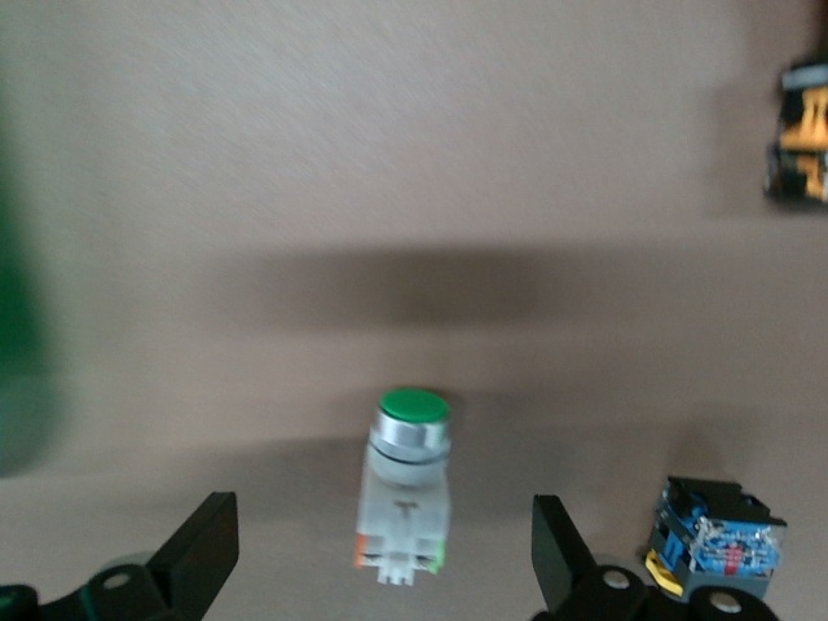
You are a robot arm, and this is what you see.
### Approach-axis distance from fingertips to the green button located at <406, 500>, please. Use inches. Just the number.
0.3

